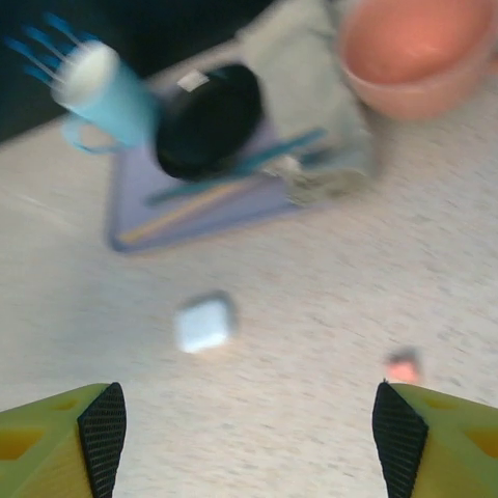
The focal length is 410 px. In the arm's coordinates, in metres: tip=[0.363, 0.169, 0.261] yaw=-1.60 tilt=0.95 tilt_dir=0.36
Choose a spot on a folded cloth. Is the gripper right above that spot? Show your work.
Folded cloth: pixel (308, 62)
Where the gripper would land: (407, 414)
Error right in the picture ≈ -0.035 m
Error up in the picture ≈ 0.323 m
Picture right, in the arm's axes = (cos(yaw), sin(yaw)) = (cos(-1.60), sin(-1.60)) = (-0.029, -1.000)
Picture up, in the arm's axes = (-sin(yaw), cos(yaw)) = (1.000, -0.029)
Move = error right × picture right + error up × picture up = -0.035 × (-0.029, -1.000) + 0.323 × (1.000, -0.029) = (0.324, 0.026) m
Target = tip + move = (0.363, 0.169) + (0.324, 0.026) = (0.687, 0.195) m
Distance to move = √(0.324² + 0.026²) = 0.325 m
Lined up (within 0.02 m)? 0.325 ≥ 0.02, so no
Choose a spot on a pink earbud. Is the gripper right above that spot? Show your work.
Pink earbud: pixel (404, 365)
Where the gripper would land: (407, 414)
Error right in the picture ≈ 0.004 m
Error up in the picture ≈ 0.034 m
Picture right, in the arm's axes = (cos(yaw), sin(yaw)) = (cos(-1.60), sin(-1.60)) = (-0.029, -1.000)
Picture up, in the arm's axes = (-sin(yaw), cos(yaw)) = (1.000, -0.029)
Move = error right × picture right + error up × picture up = 0.004 × (-0.029, -1.000) + 0.034 × (1.000, -0.029) = (0.034, -0.005) m
Target = tip + move = (0.363, 0.169) + (0.034, -0.005) = (0.397, 0.164) m
Distance to move = √(0.034² + (-0.005)²) = 0.034 m
Lined up (within 0.02 m)? 0.034 ≥ 0.02, so no
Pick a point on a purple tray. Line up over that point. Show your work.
Purple tray: pixel (210, 202)
Where the gripper would land: (407, 414)
Error right in the picture ≈ -0.164 m
Error up in the picture ≈ 0.213 m
Picture right, in the arm's axes = (cos(yaw), sin(yaw)) = (cos(-1.60), sin(-1.60)) = (-0.029, -1.000)
Picture up, in the arm's axes = (-sin(yaw), cos(yaw)) = (1.000, -0.029)
Move = error right × picture right + error up × picture up = -0.164 × (-0.029, -1.000) + 0.213 × (1.000, -0.029) = (0.218, 0.158) m
Target = tip + move = (0.363, 0.169) + (0.218, 0.158) = (0.581, 0.327) m
Distance to move = √(0.218² + 0.158²) = 0.269 m
Already lined up (within 0.02 m)? 0.269 ≥ 0.02, so no
